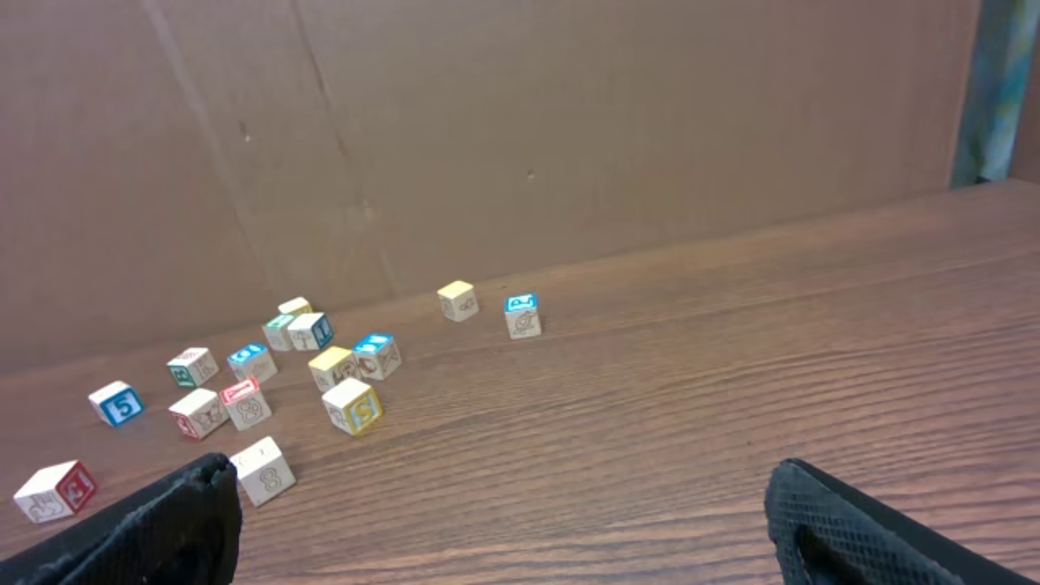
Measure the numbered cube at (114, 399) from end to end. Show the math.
Physical size ≈ 4.0 cm
Opposite edges: (106, 385), (126, 420)
Size in pixels = √((126 - 106)² + (420 - 385)²) = 40 px
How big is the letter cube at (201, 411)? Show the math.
Physical size ≈ 4.0 cm
Opposite edges: (179, 427), (219, 400)
Size in pixels = √((219 - 179)² + (427 - 400)²) = 48 px
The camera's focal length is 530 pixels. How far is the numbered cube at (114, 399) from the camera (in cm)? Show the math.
Depth = focal length × physical size / size in pixels = 530 × 4.0 / 40 = 53.0 cm
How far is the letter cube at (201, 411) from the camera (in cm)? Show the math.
Depth = focal length × physical size / size in pixels = 530 × 4.0 / 48 = 44.2 cm
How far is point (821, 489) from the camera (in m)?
0.080
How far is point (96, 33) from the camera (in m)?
0.519
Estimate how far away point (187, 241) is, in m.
0.619
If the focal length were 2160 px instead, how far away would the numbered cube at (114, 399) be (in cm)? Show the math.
Depth = focal length × physical size / size in pixels = 2160 × 4.0 / 40 = 216.0 cm
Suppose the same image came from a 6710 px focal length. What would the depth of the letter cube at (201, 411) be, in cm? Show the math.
Depth = focal length × physical size / size in pixels = 6710 × 4.0 / 48 = 559.2 cm
